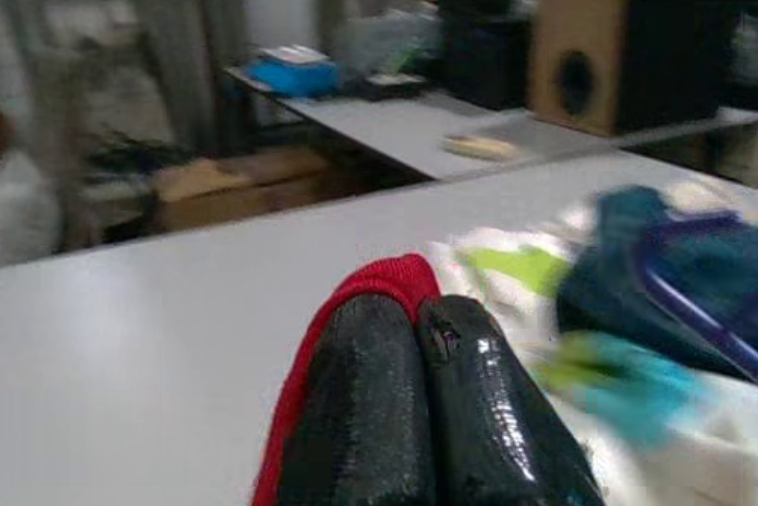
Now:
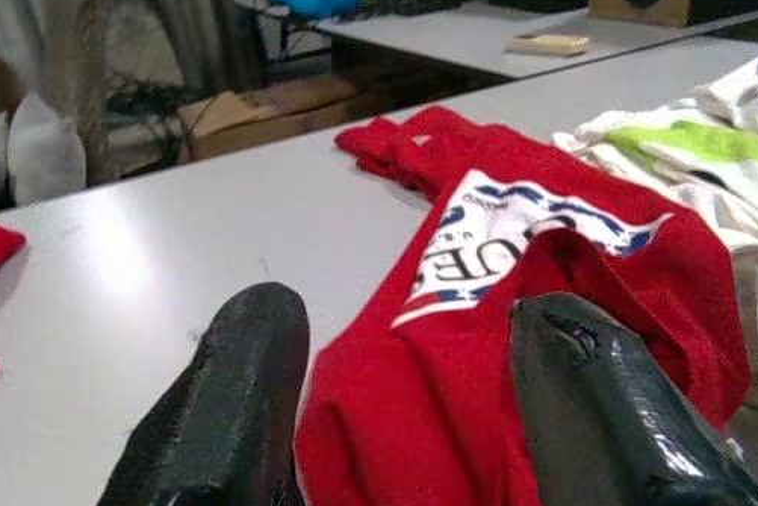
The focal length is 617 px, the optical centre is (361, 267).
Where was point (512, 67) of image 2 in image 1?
[439, 169]
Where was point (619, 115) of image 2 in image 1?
[491, 232]
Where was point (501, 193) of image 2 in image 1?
hidden
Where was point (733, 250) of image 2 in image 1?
hidden
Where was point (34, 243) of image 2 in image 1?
out of view
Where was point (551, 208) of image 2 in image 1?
hidden
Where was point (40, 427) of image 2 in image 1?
out of view
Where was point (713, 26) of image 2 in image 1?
[631, 140]
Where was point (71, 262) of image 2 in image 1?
out of view
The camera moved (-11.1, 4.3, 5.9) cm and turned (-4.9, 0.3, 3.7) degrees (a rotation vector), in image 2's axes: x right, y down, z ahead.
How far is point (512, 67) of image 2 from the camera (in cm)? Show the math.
Match in image 1: (439, 169)
Lens distortion: small
With the camera's turn undone = (439, 169) rotated by (4.9, -0.3, -3.7) degrees = (429, 109)
Disparity in x = 429 - 512 = -83 px
Pixels from centre = 429 - 361 = 68 px
Depth = (focal length × move right - pixels from centre × move ahead) / disparity = (617 × (-11.1) - 68 × 5.9) / (-83) = (-6848.7 - 401.2) / (-83) = -7249.9 / (-83) = 87.3 cm
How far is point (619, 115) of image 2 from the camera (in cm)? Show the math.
Match in image 1: (491, 232)
Lens distortion: small
With the camera's turn undone = (491, 232) rotated by (4.9, -0.3, -3.7) degrees = (485, 170)
Disparity in x = 485 - 619 = -134 px
Pixels from centre = 485 - 361 = 124 px
Depth = (focal length × move right - pixels from centre × move ahead) / disparity = (617 × (-11.1) - 124 × 5.9) / (-134) = (-6848.7 - 731.6) / (-134) = -7580.3 / (-134) = 56.6 cm
